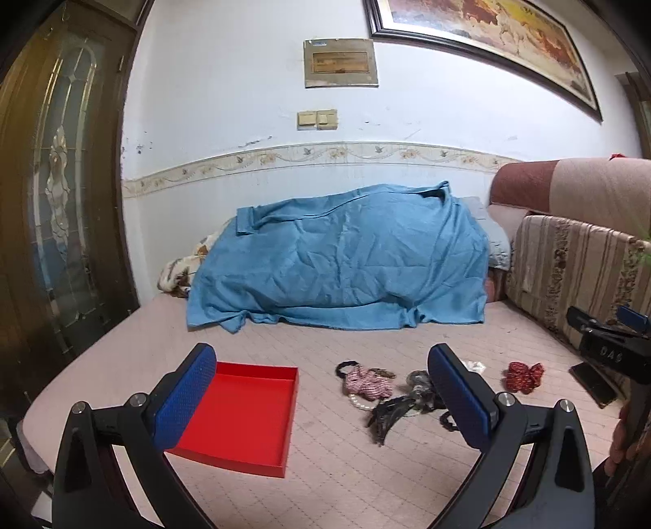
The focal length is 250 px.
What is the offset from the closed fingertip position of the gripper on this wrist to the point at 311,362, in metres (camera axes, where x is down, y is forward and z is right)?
(0.165, 0.409, -0.025)

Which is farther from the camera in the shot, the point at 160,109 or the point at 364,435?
the point at 160,109

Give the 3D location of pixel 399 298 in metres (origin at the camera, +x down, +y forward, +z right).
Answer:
(0.073, 0.719, 0.227)

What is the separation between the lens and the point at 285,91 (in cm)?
88.1

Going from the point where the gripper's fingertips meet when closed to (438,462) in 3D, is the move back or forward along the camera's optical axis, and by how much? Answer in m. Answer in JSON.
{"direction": "forward", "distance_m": 0.127}

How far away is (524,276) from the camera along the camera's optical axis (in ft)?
2.07

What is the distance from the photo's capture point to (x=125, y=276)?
3.317 feet

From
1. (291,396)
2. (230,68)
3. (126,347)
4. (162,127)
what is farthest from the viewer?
(162,127)

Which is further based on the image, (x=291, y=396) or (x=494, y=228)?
(x=494, y=228)

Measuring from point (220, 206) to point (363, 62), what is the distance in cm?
93.9

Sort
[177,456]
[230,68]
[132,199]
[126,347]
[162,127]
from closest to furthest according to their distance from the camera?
[177,456], [126,347], [230,68], [162,127], [132,199]

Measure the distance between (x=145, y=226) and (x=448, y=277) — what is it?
4.642 feet

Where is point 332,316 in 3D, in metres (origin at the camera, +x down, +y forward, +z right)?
(0.125, 0.715, 0.027)

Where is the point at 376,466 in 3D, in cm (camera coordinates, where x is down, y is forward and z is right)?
(27.4, 27.1, 7.7)

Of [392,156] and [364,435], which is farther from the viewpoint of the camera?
[392,156]

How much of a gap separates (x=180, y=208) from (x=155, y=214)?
0.17m

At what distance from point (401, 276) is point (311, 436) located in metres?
0.51

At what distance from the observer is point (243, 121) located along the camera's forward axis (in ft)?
3.03

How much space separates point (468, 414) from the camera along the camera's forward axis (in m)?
0.07

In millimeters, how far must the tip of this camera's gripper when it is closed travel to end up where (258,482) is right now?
288

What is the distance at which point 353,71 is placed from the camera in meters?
0.83

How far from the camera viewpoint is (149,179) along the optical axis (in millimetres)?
1001

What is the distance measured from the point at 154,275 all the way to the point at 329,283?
1038mm

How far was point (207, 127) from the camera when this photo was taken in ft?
3.06

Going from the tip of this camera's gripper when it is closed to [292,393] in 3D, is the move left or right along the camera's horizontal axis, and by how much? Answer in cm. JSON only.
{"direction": "left", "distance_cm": 5.7}

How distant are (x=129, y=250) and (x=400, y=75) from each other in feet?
5.20

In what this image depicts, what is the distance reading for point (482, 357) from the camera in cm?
48.3
